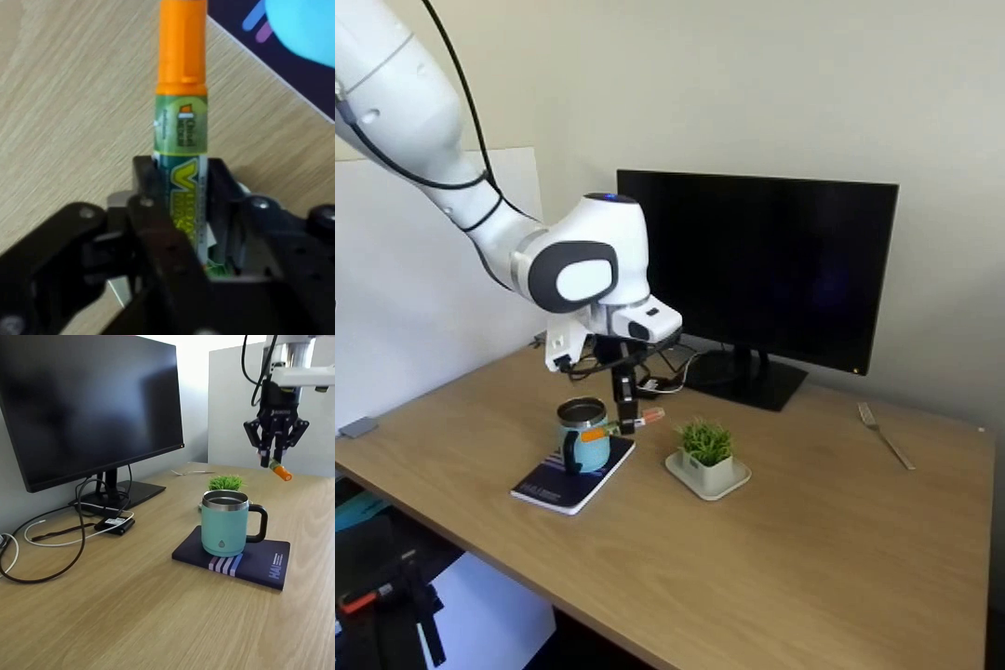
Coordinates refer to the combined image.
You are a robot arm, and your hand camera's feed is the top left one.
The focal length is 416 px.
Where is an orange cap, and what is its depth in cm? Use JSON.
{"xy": [183, 45], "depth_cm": 15.1}
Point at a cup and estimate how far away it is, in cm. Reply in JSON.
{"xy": [316, 14], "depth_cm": 22.5}
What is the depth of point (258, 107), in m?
0.332
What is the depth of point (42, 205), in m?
0.354
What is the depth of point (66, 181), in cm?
34.7
